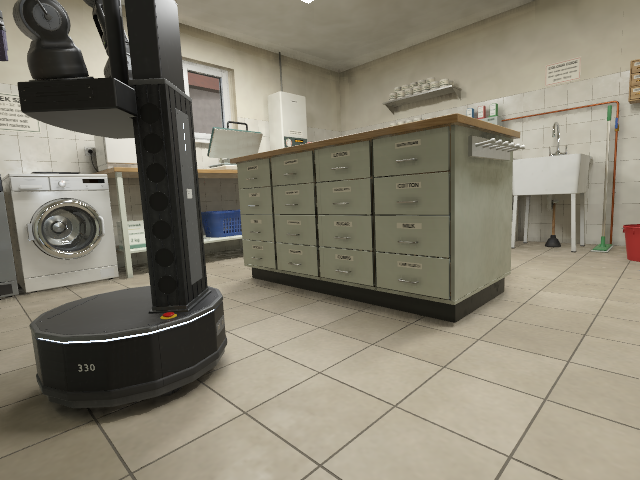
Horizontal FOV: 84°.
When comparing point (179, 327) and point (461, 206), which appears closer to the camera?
point (179, 327)

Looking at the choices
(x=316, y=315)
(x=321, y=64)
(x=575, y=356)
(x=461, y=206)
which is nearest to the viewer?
(x=575, y=356)

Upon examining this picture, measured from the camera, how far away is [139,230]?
3.14m

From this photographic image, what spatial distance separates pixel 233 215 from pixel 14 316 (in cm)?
205.3

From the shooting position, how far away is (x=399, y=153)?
1.65 meters

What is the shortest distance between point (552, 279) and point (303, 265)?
5.253 ft

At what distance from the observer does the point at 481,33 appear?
405.0cm

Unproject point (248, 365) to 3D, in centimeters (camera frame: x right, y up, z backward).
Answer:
(-26.0, -45.6, -129.7)

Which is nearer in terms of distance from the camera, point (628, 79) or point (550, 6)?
point (628, 79)

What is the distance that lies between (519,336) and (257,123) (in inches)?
155.70

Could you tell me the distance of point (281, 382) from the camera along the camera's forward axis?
3.827ft

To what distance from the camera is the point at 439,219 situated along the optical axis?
154.5 cm

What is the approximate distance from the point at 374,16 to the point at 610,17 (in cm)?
218.1

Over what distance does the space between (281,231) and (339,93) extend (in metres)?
3.99

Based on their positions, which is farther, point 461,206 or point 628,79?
point 628,79

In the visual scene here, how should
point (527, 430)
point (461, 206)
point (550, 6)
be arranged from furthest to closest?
point (550, 6) → point (461, 206) → point (527, 430)

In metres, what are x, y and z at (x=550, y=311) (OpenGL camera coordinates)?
(1.105, -0.343, -1.712)

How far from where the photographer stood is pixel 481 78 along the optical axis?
13.472ft

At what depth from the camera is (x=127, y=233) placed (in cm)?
292.2

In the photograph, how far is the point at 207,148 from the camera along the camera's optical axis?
4.08 meters

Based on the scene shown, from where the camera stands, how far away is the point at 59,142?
3.10 m

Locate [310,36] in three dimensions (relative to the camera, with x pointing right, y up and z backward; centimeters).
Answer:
(-11.3, 242.0, -424.9)

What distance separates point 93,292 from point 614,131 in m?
4.64
